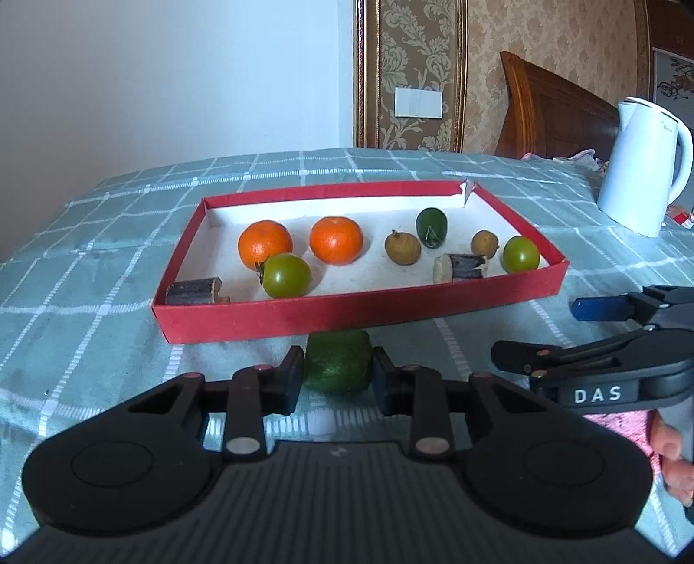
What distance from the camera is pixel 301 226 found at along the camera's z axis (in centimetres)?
32.3

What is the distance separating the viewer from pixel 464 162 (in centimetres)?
59.6

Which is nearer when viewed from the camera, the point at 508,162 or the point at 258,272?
the point at 258,272

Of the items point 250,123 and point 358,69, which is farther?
point 250,123

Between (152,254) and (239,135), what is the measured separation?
2.024 feet

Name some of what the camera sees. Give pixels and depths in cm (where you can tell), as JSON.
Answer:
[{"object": "red tray", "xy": [347, 310], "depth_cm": 19.0}, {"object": "wooden headboard", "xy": [551, 113], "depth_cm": 98.2}, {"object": "white kettle", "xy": [638, 169]}, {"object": "pink cloth", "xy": [616, 423]}, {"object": "dark green fruit", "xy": [338, 382], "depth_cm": 14.3}]

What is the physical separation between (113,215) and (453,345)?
1.509 ft

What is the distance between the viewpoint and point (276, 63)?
2.349 feet

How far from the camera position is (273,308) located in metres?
0.180

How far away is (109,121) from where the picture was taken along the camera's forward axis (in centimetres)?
61.6

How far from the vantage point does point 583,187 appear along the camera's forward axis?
53.7 centimetres

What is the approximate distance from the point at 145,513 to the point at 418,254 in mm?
254

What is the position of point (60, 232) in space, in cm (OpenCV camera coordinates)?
(-41.3, -6.2, 34.7)

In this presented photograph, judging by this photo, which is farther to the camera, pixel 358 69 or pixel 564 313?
pixel 358 69

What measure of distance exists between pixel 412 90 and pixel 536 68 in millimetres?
664

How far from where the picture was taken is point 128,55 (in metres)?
0.544

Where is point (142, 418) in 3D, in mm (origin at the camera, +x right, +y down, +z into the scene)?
(-47, 35, 62)

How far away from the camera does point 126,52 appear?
53.7 centimetres
